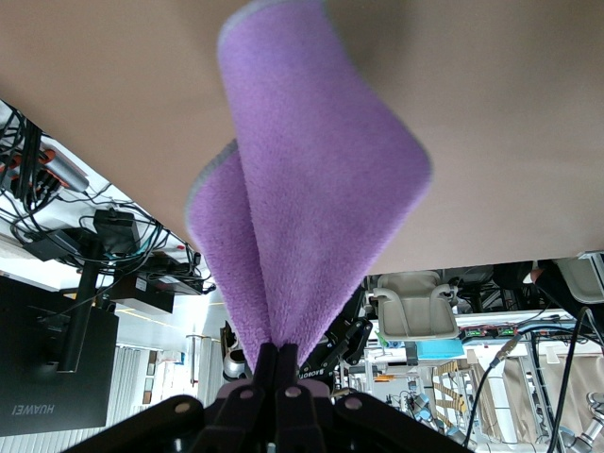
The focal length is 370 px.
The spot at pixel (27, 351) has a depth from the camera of 81.9 cm.
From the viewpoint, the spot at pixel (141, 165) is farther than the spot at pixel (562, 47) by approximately 20.7 cm.
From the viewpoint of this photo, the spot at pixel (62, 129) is 55.5 cm away.
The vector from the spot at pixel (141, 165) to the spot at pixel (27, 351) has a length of 54.8 cm.
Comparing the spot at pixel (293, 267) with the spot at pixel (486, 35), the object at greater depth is the spot at pixel (486, 35).
